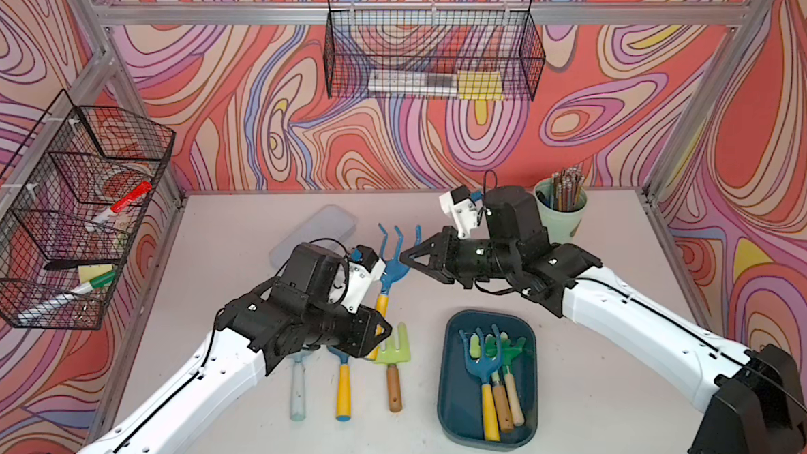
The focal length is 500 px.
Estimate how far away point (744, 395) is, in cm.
43.6
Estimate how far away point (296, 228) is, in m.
1.15
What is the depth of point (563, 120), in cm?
112.4
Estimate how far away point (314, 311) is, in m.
0.64
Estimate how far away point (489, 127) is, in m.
1.14
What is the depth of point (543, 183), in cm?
104.0
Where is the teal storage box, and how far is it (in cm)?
(460, 406), 86.9 cm
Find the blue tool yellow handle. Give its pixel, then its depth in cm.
(484, 367), 92.6 cm
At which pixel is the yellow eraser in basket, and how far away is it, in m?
(489, 80), 0.927 m
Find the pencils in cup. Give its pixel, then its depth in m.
(567, 183), 0.995 m
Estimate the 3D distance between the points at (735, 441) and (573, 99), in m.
0.80
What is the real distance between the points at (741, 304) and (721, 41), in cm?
51.3
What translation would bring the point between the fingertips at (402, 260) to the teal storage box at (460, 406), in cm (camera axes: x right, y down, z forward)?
10.2, 25.8, 8.9
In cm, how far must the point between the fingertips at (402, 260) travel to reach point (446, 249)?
11.1
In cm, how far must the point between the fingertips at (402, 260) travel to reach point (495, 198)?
19.9
